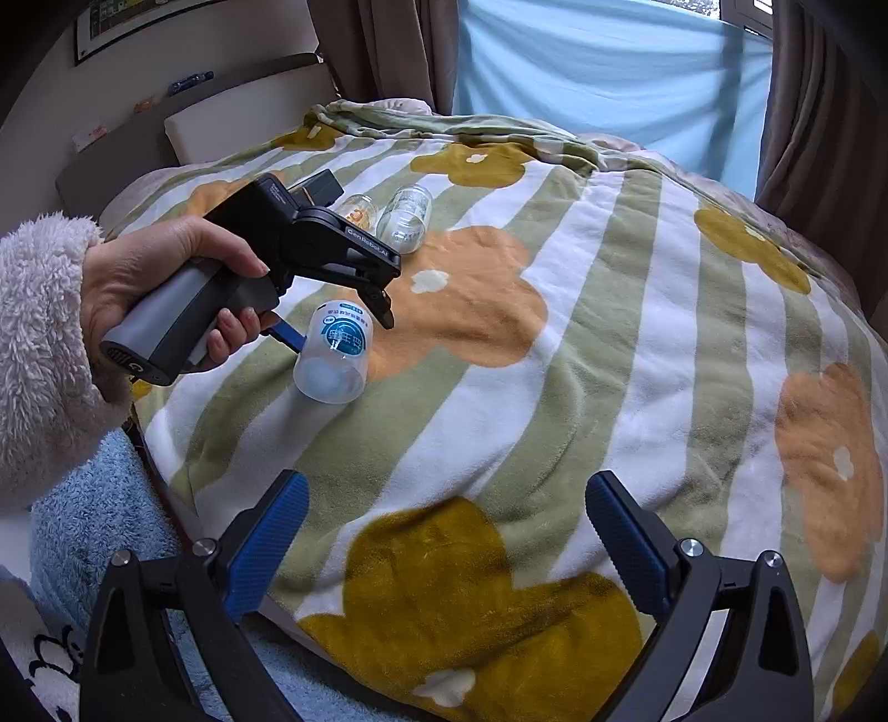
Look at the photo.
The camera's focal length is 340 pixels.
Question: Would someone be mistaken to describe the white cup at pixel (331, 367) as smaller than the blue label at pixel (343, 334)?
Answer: yes

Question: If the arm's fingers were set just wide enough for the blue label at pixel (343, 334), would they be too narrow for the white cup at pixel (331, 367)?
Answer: yes

